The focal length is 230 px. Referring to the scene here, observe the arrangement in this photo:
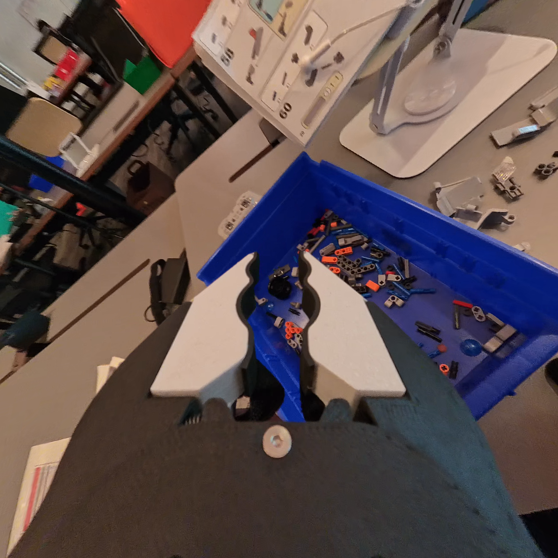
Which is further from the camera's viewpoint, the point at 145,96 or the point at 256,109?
the point at 145,96

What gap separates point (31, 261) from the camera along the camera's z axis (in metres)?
1.942

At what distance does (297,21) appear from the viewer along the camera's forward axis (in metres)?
0.185

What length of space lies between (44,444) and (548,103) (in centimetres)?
114.1

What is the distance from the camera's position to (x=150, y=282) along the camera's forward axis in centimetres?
52.0

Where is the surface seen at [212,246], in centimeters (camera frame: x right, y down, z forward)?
(-13.4, -6.5, 47.6)

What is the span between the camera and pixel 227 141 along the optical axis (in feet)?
1.894

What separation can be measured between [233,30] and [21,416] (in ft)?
3.575

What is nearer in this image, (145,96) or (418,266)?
(418,266)

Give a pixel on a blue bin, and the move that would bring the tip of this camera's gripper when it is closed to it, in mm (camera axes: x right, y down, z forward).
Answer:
(305, 181), offset (35, -115, 160)

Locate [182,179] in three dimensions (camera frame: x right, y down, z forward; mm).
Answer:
(-257, -266, 625)

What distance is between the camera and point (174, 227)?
0.611 metres

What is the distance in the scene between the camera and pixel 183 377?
6.6 centimetres

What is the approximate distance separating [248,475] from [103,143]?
205.8 centimetres

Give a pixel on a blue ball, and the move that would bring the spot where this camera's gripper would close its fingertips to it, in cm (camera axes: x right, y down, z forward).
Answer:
[470,347], offset (18.5, 8.1, 7.4)

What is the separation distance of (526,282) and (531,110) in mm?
255

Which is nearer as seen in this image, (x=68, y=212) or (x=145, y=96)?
(x=145, y=96)

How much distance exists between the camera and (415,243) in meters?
0.241

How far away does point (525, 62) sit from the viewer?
0.290 m
